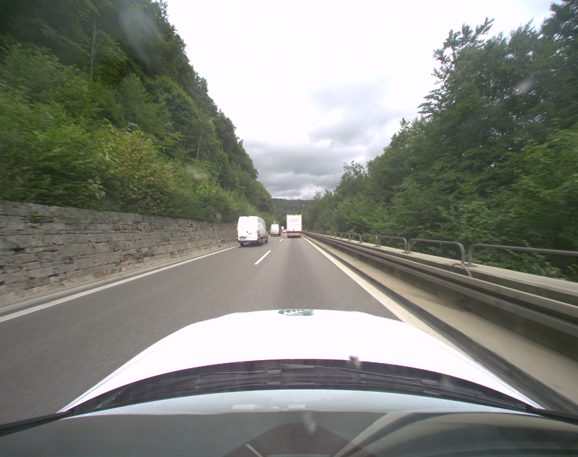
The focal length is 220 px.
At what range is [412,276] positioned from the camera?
5.29 m

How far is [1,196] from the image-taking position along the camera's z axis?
17.2 ft

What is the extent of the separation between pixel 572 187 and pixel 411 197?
769 centimetres

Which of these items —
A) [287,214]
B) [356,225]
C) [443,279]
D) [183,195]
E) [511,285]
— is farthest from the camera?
[287,214]

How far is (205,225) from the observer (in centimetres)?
1672

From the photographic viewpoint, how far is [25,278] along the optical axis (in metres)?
5.15

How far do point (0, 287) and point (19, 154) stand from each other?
3490mm

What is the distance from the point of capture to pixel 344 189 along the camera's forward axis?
215ft

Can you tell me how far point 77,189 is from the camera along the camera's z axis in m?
7.05

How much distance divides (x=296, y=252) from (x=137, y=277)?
27.9ft

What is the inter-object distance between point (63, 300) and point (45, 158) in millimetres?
4397

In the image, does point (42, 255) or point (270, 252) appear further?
point (270, 252)

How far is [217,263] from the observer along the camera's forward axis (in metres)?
9.84

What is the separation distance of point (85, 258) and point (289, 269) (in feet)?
21.3

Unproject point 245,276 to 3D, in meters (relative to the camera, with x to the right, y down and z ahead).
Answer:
(-1.55, 1.57, 7.01)

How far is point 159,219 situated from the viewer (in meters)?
11.0

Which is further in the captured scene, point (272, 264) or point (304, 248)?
point (304, 248)

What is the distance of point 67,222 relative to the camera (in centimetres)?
649

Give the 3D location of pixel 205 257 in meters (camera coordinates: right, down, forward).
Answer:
(-4.96, 1.67, 12.27)

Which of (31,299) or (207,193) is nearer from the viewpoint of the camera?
(31,299)

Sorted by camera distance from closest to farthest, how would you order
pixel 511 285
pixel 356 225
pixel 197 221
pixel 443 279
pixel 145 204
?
pixel 511 285, pixel 443 279, pixel 145 204, pixel 197 221, pixel 356 225

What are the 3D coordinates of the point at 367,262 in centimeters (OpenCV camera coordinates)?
(292, 137, 851)

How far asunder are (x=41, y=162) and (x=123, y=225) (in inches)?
118
